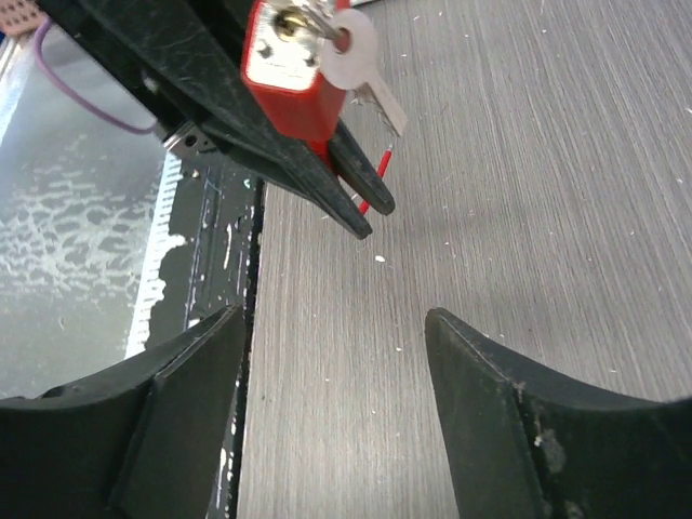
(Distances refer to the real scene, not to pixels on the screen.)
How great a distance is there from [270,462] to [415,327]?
15.1 cm

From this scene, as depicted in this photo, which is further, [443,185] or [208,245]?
[208,245]

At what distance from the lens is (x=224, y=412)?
0.123 meters

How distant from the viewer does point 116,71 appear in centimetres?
14.1

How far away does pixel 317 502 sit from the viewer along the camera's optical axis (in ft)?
0.981

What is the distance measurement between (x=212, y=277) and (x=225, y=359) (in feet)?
0.982

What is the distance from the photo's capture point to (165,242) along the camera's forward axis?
1.470ft

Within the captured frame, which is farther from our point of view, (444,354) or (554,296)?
(554,296)

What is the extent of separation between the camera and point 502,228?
337mm

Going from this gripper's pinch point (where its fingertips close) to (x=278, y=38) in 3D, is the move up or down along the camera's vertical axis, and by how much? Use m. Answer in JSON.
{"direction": "up", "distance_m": 0.068}

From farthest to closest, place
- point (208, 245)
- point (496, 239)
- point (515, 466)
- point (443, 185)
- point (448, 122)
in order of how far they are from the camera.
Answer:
point (208, 245), point (448, 122), point (443, 185), point (496, 239), point (515, 466)

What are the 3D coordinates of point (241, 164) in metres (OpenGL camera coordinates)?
(-0.043, 0.043, -0.185)

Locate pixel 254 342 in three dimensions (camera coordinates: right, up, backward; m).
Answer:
(-0.074, -0.067, -0.368)

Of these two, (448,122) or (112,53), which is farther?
(448,122)

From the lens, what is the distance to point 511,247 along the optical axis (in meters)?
0.328

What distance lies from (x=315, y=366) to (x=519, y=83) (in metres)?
0.313

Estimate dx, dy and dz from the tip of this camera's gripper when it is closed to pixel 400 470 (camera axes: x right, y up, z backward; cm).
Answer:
(4.4, -12.4, -14.1)

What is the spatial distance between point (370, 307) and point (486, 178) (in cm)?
14.7

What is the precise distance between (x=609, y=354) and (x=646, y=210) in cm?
11.3

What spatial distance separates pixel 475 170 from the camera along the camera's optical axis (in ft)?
1.202

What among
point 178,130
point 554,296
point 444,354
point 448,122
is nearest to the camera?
point 444,354

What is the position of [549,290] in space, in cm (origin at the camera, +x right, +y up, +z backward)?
(15.2, -1.9, -30.6)

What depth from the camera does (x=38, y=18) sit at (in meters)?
0.754

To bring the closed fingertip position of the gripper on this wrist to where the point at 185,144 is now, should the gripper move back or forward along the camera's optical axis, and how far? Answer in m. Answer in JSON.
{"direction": "forward", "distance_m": 0.038}

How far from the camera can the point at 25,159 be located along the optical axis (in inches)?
23.95

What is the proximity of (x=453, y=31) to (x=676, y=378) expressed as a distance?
37.3 centimetres

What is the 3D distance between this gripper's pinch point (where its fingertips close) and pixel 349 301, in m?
0.206
